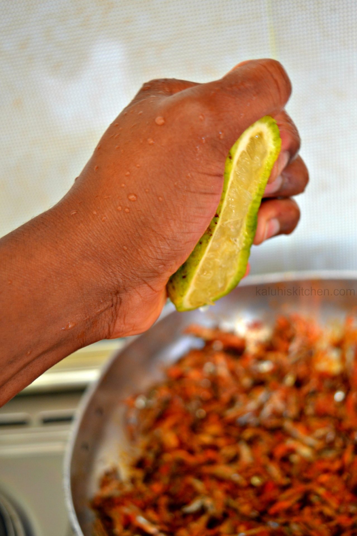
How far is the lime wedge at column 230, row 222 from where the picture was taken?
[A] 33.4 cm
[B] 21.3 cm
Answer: [B] 21.3 cm
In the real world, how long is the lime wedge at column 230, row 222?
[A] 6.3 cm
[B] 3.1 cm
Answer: [A] 6.3 cm
